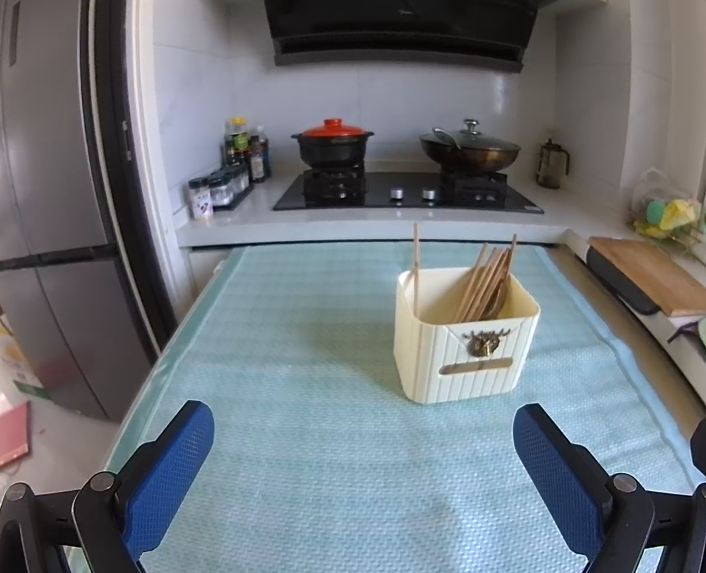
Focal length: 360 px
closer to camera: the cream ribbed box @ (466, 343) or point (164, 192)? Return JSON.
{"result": "cream ribbed box @ (466, 343)"}
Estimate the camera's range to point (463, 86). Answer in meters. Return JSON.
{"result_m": 1.157}
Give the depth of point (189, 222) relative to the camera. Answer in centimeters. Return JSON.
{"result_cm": 90.0}
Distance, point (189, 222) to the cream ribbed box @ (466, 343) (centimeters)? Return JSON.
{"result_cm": 81.1}
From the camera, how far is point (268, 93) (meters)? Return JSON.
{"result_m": 1.186}
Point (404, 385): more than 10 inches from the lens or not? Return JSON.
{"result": true}
